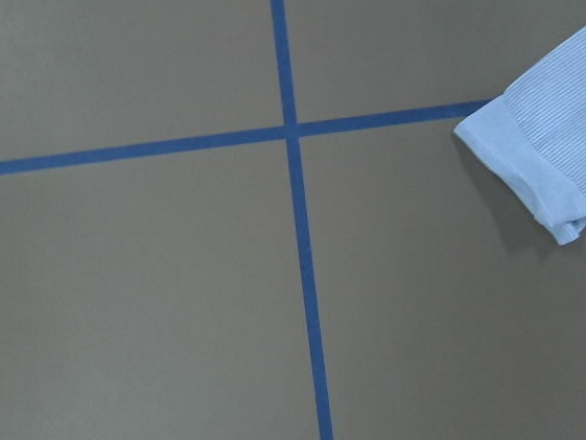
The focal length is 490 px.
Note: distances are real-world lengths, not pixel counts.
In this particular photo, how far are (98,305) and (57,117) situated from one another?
146 mm

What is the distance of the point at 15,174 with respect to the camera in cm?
36.6

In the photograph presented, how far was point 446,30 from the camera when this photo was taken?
0.360 metres

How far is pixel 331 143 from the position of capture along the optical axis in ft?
1.191

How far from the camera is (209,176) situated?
14.33 inches

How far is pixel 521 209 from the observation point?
0.362 metres

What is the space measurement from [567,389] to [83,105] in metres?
0.421

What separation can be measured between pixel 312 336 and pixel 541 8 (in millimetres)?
293

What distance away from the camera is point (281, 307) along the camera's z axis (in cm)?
36.5

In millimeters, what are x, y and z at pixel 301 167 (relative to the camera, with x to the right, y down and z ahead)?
(6, -39, 364)

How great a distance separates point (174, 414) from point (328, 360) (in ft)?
0.410

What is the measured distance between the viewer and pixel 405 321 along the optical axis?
36.4cm

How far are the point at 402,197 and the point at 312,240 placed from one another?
0.074m

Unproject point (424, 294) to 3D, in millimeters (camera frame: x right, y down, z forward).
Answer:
(98, 55, 364)

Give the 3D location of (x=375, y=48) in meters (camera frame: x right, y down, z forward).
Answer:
(0.061, -0.126, 0.361)

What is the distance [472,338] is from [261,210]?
0.604 feet

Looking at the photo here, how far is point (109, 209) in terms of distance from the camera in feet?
1.198

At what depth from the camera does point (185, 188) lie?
14.34 inches
